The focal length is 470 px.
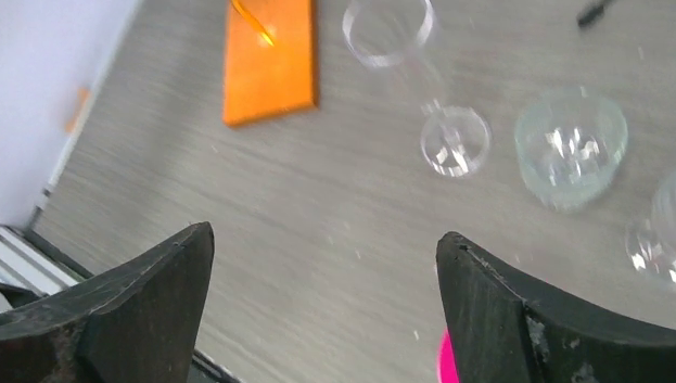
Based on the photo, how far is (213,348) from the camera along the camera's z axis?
51.3 centimetres

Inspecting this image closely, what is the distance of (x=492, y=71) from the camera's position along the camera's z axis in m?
0.460

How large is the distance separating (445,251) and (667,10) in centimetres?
41.0

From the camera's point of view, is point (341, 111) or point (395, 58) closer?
point (395, 58)

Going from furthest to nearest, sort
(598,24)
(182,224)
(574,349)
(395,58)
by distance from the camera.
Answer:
(182,224), (598,24), (395,58), (574,349)

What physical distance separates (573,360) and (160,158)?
2.032ft

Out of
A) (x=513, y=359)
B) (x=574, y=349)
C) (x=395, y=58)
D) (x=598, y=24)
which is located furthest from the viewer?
(x=598, y=24)

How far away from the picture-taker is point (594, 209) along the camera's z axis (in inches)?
15.54

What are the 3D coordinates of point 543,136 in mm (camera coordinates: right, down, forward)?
(173, -47, 397)

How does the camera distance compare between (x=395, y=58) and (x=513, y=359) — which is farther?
(x=395, y=58)

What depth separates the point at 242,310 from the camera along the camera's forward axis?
0.509m

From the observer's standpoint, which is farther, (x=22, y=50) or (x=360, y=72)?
(x=22, y=50)

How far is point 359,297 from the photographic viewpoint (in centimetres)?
45.9

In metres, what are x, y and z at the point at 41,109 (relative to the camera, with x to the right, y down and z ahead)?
(-0.470, -0.131, 0.732)

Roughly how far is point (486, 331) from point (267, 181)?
0.451 m

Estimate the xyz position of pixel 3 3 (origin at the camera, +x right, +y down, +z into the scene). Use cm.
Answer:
(-46.9, -26.4, 64.4)

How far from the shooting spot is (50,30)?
705 mm

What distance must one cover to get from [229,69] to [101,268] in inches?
12.26

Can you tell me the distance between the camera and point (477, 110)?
456mm

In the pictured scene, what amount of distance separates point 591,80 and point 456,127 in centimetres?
12.4

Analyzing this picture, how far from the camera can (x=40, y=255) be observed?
0.669 meters

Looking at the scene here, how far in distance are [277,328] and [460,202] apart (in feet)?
0.741

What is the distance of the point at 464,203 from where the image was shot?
43.9 centimetres
